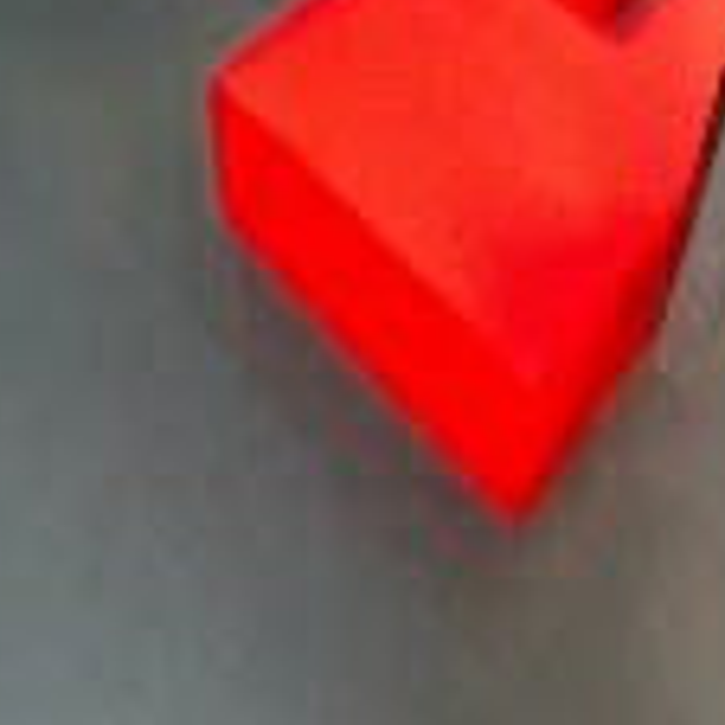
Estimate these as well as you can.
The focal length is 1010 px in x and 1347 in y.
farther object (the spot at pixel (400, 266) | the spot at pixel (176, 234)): the spot at pixel (176, 234)
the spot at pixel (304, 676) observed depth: 13.3 centimeters
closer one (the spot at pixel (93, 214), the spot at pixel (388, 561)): the spot at pixel (388, 561)
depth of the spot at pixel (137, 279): 16.1 centimeters
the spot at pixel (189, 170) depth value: 17.2 centimeters
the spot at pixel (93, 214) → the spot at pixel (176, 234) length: 1.4 centimeters
